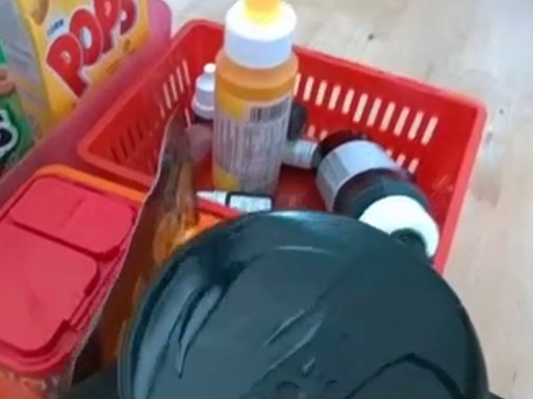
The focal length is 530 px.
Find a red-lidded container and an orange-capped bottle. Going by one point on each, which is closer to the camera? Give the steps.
Red-lidded container: at (36, 280), depth ~ 15.0 cm
Orange-capped bottle: at (252, 84), depth ~ 21.0 cm
Compare the depths: 15.0 < 21.0
Closer to the camera: red-lidded container
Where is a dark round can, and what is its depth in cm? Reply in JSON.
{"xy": [303, 378], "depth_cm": 7.2}
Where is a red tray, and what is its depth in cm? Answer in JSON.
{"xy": [421, 133], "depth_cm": 25.9}
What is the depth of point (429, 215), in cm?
19.8
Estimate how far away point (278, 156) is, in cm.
25.1
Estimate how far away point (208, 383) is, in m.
0.073
